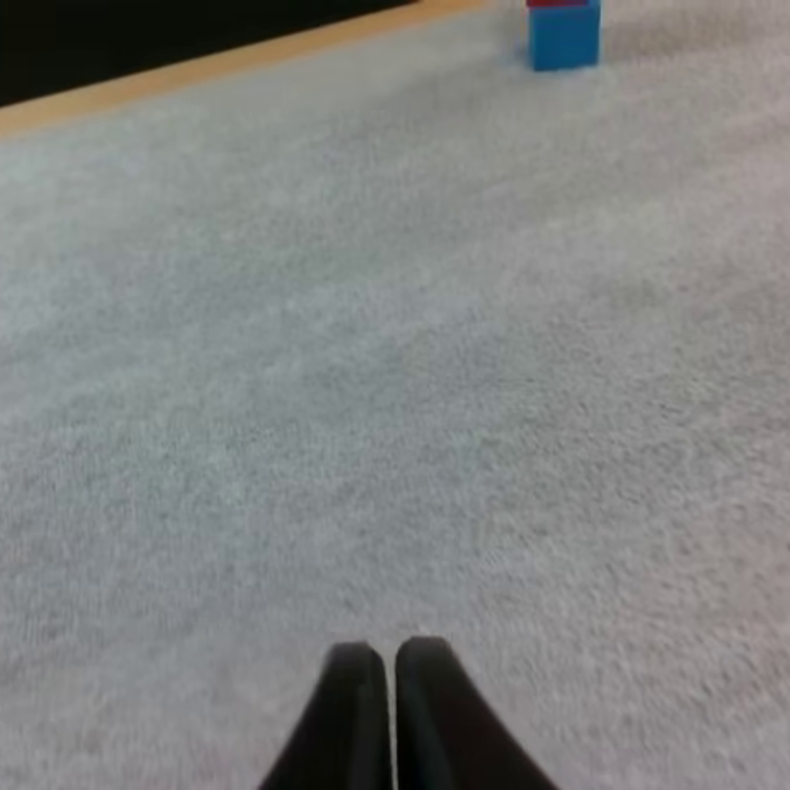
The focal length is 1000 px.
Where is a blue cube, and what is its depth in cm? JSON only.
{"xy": [566, 32], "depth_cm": 59.9}
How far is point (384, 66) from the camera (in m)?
0.649
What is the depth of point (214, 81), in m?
0.663
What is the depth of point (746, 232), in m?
0.493
